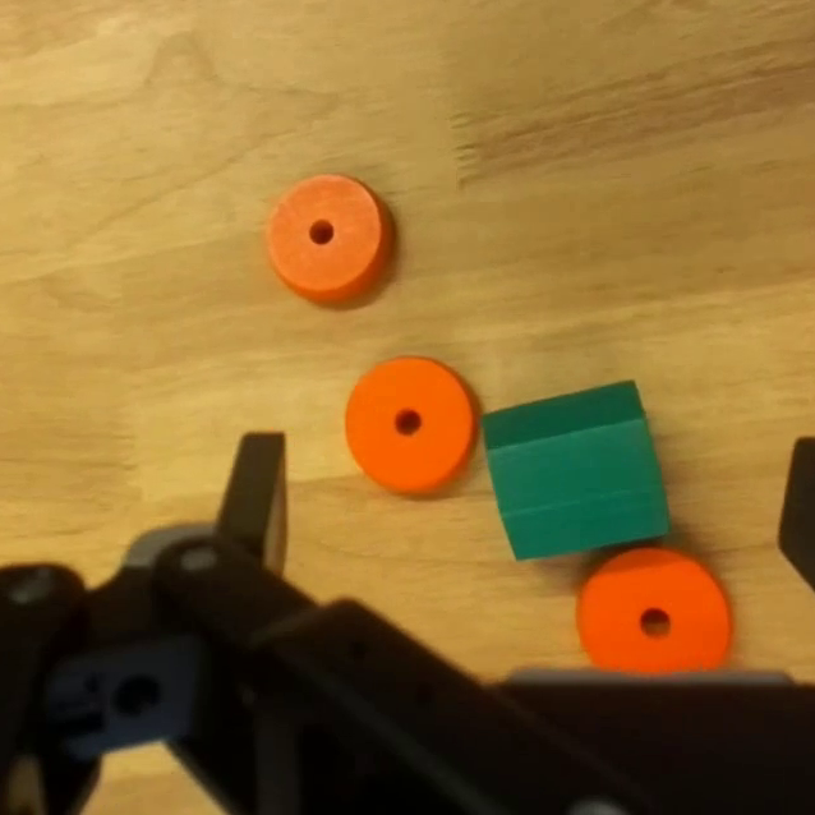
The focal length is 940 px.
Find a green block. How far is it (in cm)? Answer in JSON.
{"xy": [574, 465], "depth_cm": 21.6}
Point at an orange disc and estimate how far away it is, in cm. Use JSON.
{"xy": [409, 414], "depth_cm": 25.8}
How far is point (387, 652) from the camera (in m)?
0.09
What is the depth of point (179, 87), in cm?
29.9
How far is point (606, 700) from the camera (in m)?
0.09
